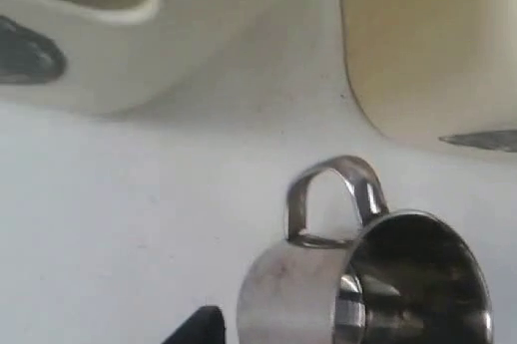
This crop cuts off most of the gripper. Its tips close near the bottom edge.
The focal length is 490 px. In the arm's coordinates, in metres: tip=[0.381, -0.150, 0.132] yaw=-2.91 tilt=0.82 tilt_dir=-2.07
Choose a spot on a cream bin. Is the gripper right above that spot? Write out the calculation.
Cream bin: at (81, 52)
Where the gripper would land: (160, 331)
Offset right in the image: about -0.053 m
Offset up in the image: about 0.078 m
Image right, in the arm's axes = (cos(yaw), sin(yaw)) = (cos(-2.91), sin(-2.91)) = (-0.973, -0.230)
Image up, in the arm's axes = (-sin(yaw), cos(yaw)) = (0.230, -0.973)
Move = offset right * image right + offset up * image up = -0.053 * (-0.973, -0.230) + 0.078 * (0.230, -0.973) = (0.070, -0.064) m
Goal = tip + move = (0.381, -0.150) + (0.070, -0.064) = (0.451, -0.214) m
Distance to move = sqrt(0.070^2 + (-0.064)^2) = 0.095 m
Lined up (within 0.02 m)? 0.095 >= 0.02, so no
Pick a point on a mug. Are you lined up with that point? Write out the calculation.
Mug: at (326, 324)
Where the gripper would land: (160, 331)
Offset right in the image: about 0.032 m
Offset up in the image: about 0.003 m
Image right, in the arm's axes = (cos(yaw), sin(yaw)) = (cos(-2.91), sin(-2.91)) = (-0.973, -0.230)
Image up, in the arm's axes = (-sin(yaw), cos(yaw)) = (0.230, -0.973)
Move = offset right * image right + offset up * image up = 0.032 * (-0.973, -0.230) + 0.003 * (0.230, -0.973) = (-0.030, -0.010) m
Goal = tip + move = (0.381, -0.150) + (-0.030, -0.010) = (0.351, -0.160) m
Distance to move = sqrt((-0.030)^2 + (-0.010)^2) = 0.032 m
Lined up (within 0.02 m)? 0.032 >= 0.02, so no
